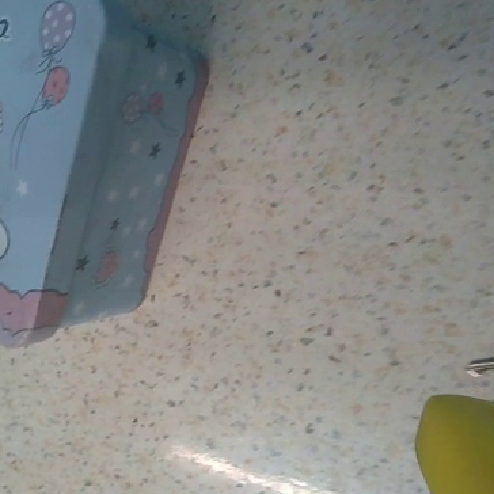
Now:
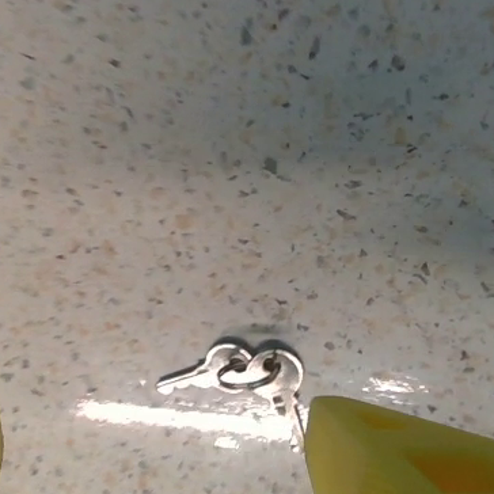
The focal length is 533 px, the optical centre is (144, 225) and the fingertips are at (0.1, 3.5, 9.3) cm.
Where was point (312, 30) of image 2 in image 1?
out of view
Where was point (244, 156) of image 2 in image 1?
out of view
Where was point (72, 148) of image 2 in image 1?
[428, 156]
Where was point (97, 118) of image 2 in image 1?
[460, 135]
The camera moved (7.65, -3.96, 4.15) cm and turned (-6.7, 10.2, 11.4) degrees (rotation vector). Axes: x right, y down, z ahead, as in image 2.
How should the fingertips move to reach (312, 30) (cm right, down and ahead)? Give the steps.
Match in image 1: out of view, so can't triangulate
Depth ~ 12.0 cm
Right of the camera = (x - centre x) * depth / focal length = (312 - 144) * 12.0 / 533 = 3.8 cm
Down from the camera = (y - centre y) * depth / focal length = (30 - 225) * 12.0 / 533 = -4.4 cm
From the fingertips = (right, down, depth) - fingertips = (3.8, -4.4, 12.0) - (0.1, 3.5, 9.3) = (3.7, -7.9, 2.7) cm
Between the fingers? no
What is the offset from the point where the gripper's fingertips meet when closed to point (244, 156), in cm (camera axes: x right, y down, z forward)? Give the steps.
Match in image 1: out of view, so can't triangulate
Depth ~ 13.1 cm
Right of the camera = (x - centre x) * depth / focal length = (244 - 144) * 13.1 / 533 = 2.5 cm
Down from the camera = (y - centre y) * depth / focal length = (156 - 225) * 13.1 / 533 = -1.7 cm
From the fingertips = (right, down, depth) - fingertips = (2.5, -1.7, 13.1) - (0.1, 3.5, 9.3) = (2.4, -5.2, 3.8) cm
Between the fingers? no
